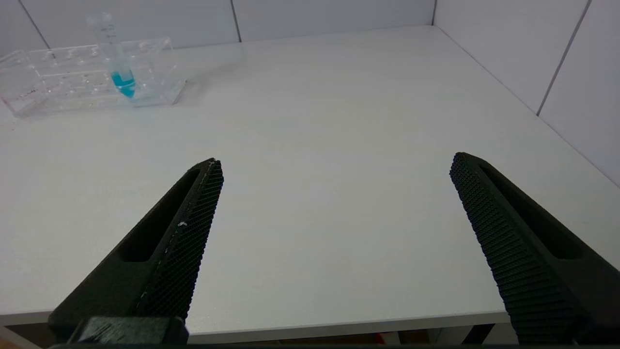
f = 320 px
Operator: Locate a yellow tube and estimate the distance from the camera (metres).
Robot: not in this picture
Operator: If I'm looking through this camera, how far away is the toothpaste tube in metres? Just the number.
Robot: not found
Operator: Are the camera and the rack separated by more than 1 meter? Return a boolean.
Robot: false
